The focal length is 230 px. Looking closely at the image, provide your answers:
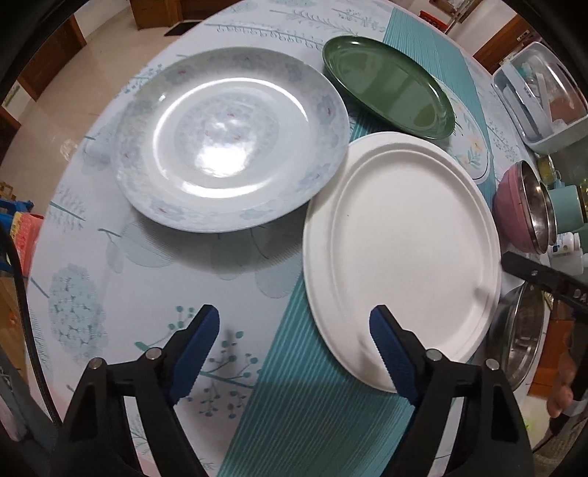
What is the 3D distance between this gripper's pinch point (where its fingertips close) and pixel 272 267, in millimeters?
29

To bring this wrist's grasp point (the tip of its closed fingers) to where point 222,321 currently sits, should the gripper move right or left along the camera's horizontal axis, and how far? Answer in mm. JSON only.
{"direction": "left", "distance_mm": 44}

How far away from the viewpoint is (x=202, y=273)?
0.442 ft

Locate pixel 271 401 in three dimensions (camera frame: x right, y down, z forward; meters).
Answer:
(-0.014, 0.106, 0.130)

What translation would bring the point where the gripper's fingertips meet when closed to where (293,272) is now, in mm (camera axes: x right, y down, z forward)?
(0, -20, 14)

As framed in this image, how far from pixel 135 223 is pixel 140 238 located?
1.2 cm

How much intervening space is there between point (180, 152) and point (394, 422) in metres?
0.284

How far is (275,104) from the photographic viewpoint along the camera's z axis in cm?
15.9

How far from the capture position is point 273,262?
0.471ft

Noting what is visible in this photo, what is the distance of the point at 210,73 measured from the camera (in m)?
0.143

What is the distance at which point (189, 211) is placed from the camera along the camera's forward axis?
0.421 feet

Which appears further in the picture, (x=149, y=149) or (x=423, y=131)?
(x=423, y=131)

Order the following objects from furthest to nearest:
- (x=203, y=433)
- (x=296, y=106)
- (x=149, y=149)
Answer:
(x=296, y=106), (x=149, y=149), (x=203, y=433)

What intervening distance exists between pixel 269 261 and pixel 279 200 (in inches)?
1.52

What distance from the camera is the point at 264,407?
128 millimetres

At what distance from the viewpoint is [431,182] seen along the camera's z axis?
164 mm

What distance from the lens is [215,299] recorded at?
13.4 centimetres

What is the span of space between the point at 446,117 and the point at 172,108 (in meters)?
0.275

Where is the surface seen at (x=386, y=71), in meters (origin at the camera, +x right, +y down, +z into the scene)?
(0.107, -0.204, 0.183)

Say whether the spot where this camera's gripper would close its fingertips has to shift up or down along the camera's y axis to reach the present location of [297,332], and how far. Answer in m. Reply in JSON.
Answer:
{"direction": "down", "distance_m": 0.020}

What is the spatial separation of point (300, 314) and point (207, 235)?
0.258 ft

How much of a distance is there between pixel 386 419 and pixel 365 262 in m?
0.140

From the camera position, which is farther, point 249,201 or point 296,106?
point 296,106

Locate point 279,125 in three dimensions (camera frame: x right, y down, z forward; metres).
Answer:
(-0.011, -0.096, 0.158)

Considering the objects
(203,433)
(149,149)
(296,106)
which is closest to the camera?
(203,433)

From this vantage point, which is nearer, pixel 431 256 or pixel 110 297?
pixel 110 297

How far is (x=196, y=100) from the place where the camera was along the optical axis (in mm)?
149
